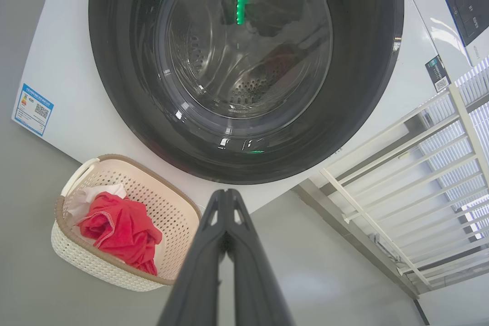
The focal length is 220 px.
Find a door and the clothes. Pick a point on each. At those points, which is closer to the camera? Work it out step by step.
Door: at (124, 114), depth ≈ 42.1 cm
Clothes: at (122, 230), depth ≈ 38.0 cm
Depths: 38.0 < 42.1
Answer: clothes
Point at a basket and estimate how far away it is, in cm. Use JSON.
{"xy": [84, 266], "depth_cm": 40.5}
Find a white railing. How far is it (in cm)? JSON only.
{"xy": [449, 168], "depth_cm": 142.2}
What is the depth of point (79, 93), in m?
0.44
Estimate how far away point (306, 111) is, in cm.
39.7
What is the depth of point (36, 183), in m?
0.45
